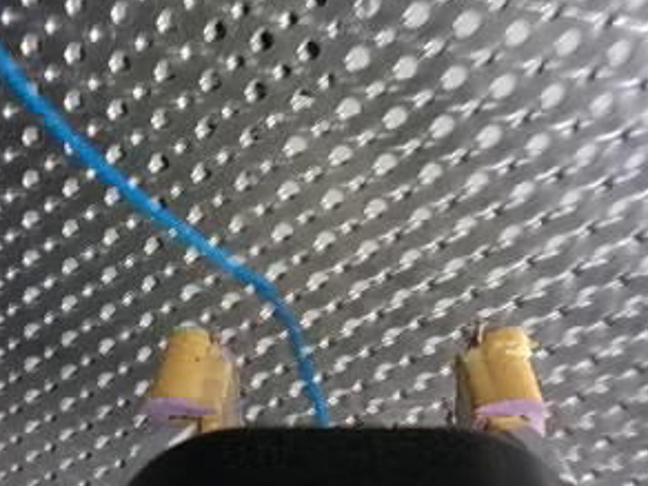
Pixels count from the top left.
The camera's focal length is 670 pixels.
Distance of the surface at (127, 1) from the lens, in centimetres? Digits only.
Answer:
27.9
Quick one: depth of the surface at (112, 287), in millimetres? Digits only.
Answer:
328
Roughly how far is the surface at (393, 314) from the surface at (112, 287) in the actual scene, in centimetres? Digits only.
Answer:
13.7
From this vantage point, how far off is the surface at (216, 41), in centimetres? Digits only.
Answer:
27.9
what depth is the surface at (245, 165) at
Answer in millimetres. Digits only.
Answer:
294
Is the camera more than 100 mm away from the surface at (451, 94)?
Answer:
Yes
